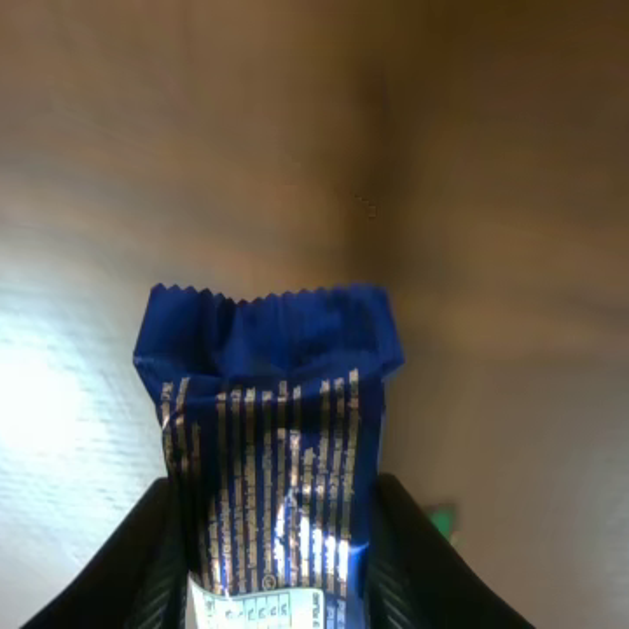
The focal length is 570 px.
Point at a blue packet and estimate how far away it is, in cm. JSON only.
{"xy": [264, 369], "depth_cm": 8.1}
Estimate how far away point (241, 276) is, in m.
0.17
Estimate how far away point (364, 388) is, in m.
0.08
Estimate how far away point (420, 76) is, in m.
0.15
